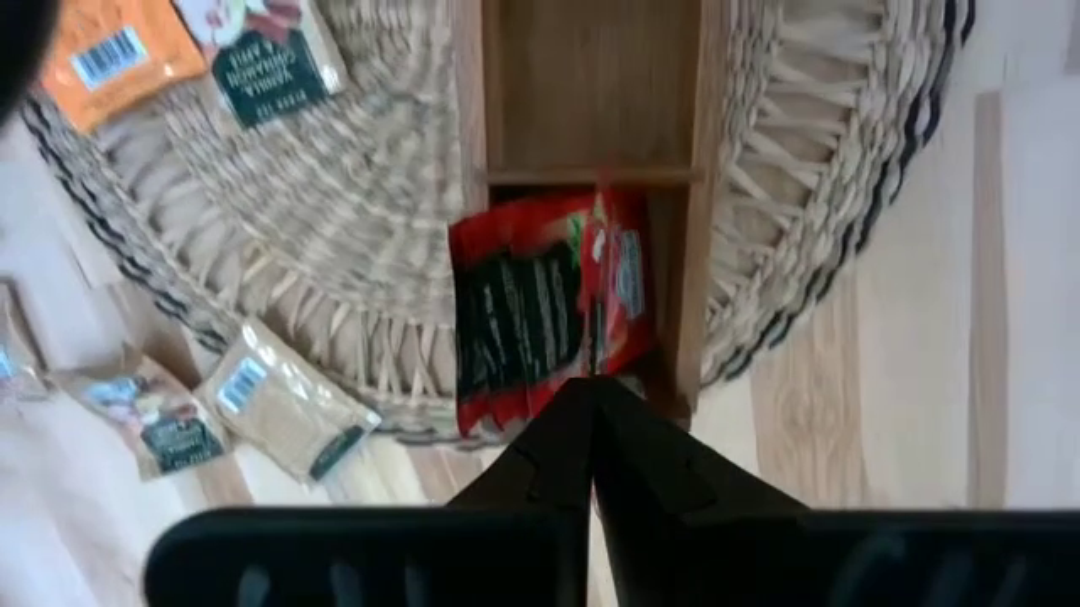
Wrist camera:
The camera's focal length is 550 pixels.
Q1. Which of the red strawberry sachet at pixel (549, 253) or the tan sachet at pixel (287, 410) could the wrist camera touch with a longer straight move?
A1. The tan sachet.

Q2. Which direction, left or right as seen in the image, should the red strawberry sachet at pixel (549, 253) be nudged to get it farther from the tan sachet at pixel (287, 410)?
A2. Right.

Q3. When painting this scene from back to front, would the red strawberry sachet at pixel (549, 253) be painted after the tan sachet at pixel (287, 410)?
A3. Yes.

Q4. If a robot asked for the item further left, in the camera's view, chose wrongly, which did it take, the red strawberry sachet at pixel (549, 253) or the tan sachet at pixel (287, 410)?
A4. The red strawberry sachet.

